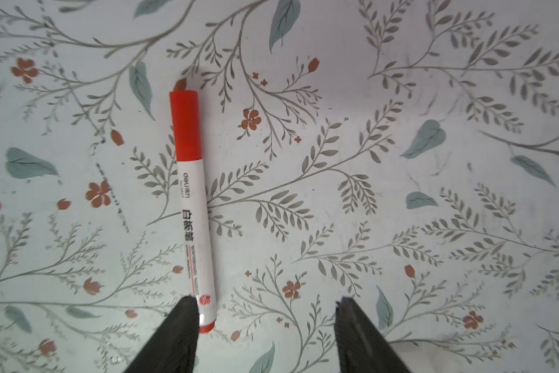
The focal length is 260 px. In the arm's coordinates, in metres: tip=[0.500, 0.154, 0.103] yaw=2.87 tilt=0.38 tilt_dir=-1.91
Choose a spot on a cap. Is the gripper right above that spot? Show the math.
Cap: at (183, 99)
Spot straight below the gripper: (261, 231)
Offset right in the picture ≈ -0.045 m
Offset up in the picture ≈ 0.080 m
Picture right, in the arm's axes = (cos(yaw), sin(yaw)) = (cos(2.87), sin(2.87)) = (-0.963, 0.268)
Picture up, in the arm's axes = (-sin(yaw), cos(yaw)) = (-0.268, -0.963)
Move = offset right × picture right + offset up × picture up = -0.045 × (-0.963, 0.268) + 0.080 × (-0.268, -0.963) = (0.022, -0.089) m
Goal = tip + move = (0.500, 0.154) + (0.022, -0.089) = (0.522, 0.065) m
Distance to move = √(0.022² + (-0.089)²) = 0.092 m
Lined up (within 0.02 m)? 0.092 ≥ 0.02, so no
